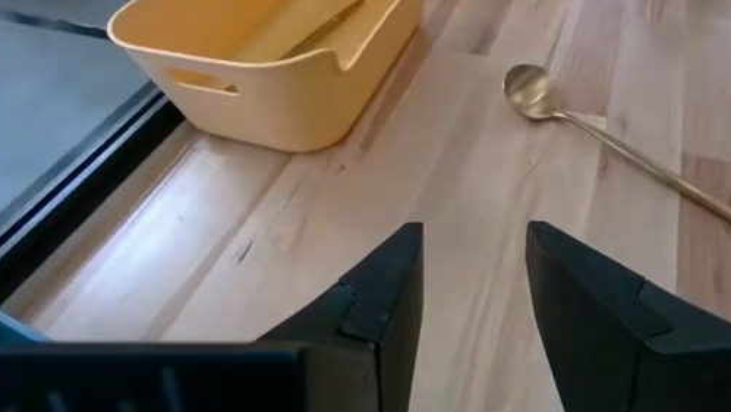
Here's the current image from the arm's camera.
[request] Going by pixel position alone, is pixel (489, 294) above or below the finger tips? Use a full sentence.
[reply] In the picture, pixel (489, 294) is below the finger tips.
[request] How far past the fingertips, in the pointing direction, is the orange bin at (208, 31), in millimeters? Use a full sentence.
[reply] In the gripper's forward direction, the gap from the tips to the orange bin at (208, 31) measures 253 millimeters.
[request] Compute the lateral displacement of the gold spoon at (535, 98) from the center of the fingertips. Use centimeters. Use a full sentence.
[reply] The sideways correction needed to align the end effector with the gold spoon at (535, 98) is 5.2 centimeters to the right.
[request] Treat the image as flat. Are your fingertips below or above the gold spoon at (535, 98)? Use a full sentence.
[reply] The fingertips appear below the gold spoon at (535, 98) in the image.
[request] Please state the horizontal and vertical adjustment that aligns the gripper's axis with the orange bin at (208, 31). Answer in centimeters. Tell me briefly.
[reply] You'd move 17.4 centimeters to the left and 2.9 centimeters up.
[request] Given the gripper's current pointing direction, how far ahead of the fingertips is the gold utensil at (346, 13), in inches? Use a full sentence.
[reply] The remaining forward travel before the fingers are even with the gold utensil at (346, 13) is 12.4 inches.
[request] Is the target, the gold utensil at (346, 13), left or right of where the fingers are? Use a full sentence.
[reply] For alignment with the gold utensil at (346, 13), the direction of travel is left.
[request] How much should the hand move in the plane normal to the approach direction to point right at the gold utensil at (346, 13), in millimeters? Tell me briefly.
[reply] You'd move 85 millimeters to the left and 38 millimeters up.
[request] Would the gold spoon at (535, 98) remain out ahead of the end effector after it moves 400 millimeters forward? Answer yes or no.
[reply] No.
